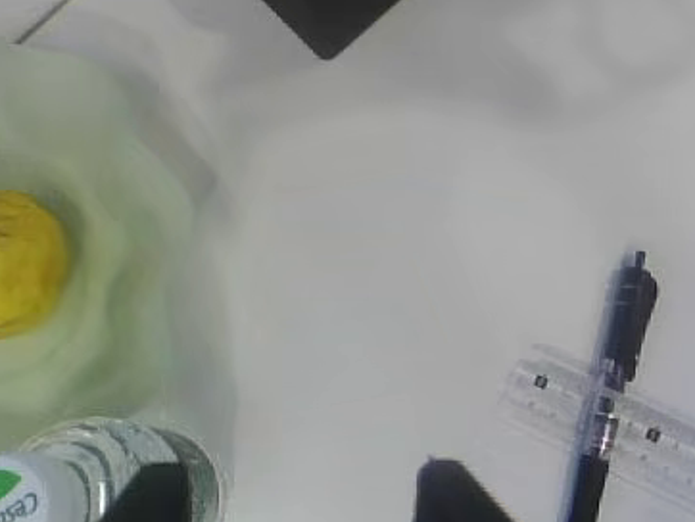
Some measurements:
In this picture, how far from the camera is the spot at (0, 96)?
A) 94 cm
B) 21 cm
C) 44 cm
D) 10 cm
C) 44 cm
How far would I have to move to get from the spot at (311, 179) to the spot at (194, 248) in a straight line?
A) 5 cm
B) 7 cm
B) 7 cm
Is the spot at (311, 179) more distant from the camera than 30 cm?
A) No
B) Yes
B) Yes
